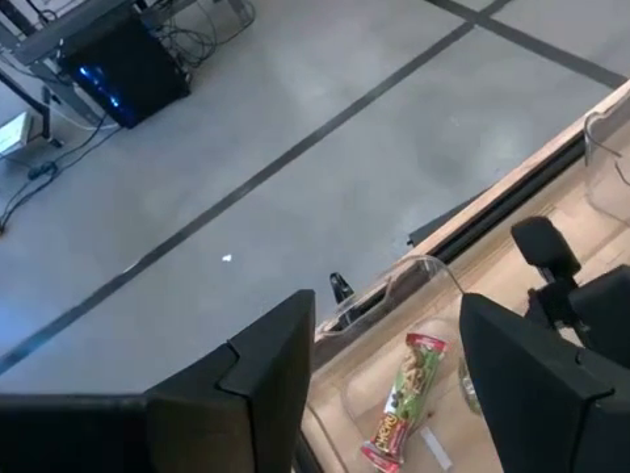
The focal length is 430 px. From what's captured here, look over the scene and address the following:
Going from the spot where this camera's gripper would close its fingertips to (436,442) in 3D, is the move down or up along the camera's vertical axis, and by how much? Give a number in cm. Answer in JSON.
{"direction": "down", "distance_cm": 17.3}

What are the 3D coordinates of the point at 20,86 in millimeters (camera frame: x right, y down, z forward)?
(-1826, -936, 2830)

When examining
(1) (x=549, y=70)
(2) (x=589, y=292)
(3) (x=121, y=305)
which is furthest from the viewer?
(3) (x=121, y=305)

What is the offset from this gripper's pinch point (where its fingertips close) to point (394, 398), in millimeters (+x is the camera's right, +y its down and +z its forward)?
(58, 140, 304)

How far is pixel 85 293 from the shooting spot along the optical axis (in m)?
2.027

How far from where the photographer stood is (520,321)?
0.270ft

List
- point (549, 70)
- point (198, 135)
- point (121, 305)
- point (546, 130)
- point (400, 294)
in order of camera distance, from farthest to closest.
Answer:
point (198, 135) > point (121, 305) > point (549, 70) > point (546, 130) > point (400, 294)

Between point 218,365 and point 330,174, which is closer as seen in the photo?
point 218,365

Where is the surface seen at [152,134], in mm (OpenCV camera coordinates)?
(-927, -586, 2553)

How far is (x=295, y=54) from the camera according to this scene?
2459mm

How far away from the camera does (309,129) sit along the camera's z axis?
6.762 ft

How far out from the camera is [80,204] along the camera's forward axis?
244.5cm

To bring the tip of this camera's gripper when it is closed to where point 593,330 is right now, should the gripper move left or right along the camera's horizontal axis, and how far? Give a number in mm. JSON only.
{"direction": "right", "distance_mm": 129}

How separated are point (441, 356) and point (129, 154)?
248.9cm

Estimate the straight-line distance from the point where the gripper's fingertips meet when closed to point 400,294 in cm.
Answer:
37.6

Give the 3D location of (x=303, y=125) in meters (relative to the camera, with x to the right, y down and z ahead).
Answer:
(-0.050, -0.541, 2.097)

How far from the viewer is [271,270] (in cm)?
167.8

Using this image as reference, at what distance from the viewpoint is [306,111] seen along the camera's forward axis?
7.041ft

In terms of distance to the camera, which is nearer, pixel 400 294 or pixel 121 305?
pixel 400 294

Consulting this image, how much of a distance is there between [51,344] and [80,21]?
1.609 metres

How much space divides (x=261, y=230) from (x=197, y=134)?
2.902 feet

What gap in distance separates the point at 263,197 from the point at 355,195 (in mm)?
437

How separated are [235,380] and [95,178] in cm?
278.5

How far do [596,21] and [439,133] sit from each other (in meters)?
0.876

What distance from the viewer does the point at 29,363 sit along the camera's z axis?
1919 mm

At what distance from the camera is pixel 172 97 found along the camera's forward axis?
8.687 ft
